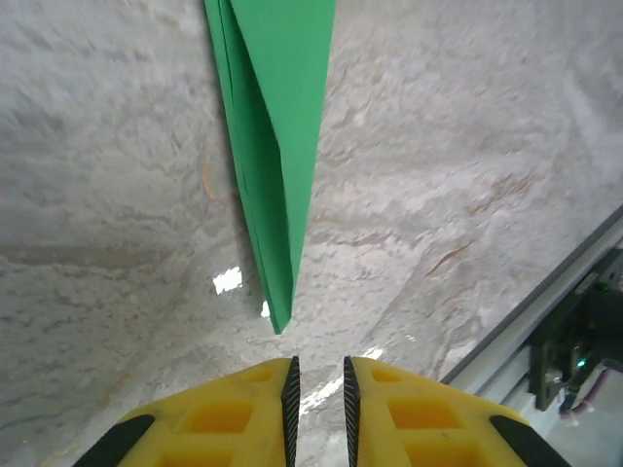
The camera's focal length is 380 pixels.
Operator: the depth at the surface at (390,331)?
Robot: 16.3 cm or so.
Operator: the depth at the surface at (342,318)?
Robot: 14.2 cm or so.
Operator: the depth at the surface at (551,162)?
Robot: 24.8 cm or so.
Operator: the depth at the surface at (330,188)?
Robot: 12.9 cm or so.
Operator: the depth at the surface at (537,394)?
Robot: 28.5 cm or so.
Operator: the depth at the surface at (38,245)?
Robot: 7.9 cm or so.
